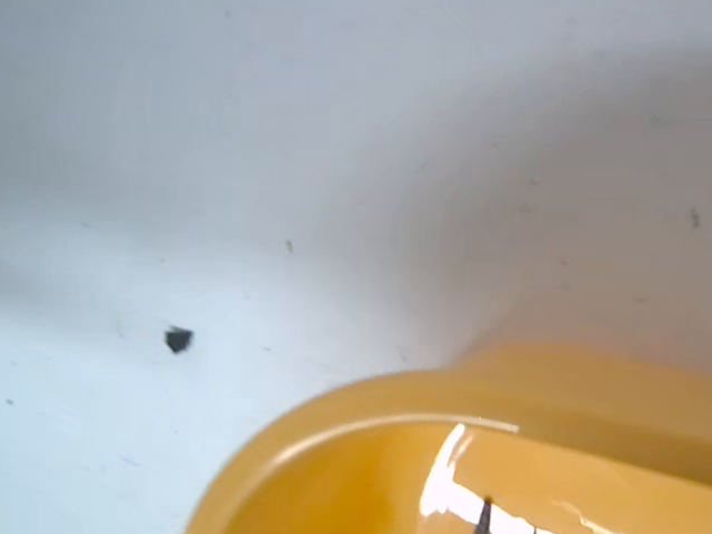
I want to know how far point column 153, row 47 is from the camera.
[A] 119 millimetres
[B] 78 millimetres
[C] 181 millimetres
[C]
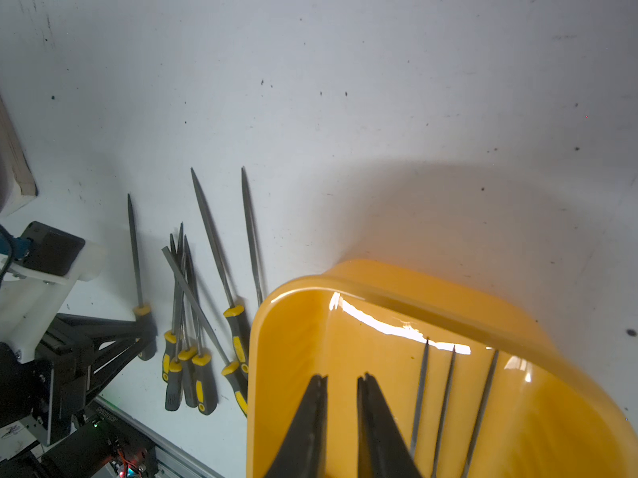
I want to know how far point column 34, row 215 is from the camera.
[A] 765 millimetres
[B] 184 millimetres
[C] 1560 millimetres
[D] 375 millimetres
[D]
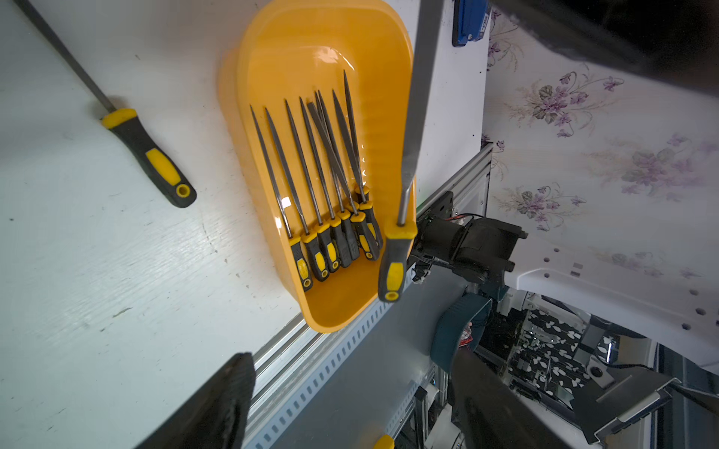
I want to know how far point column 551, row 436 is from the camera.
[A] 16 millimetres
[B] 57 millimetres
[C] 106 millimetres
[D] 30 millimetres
[B]
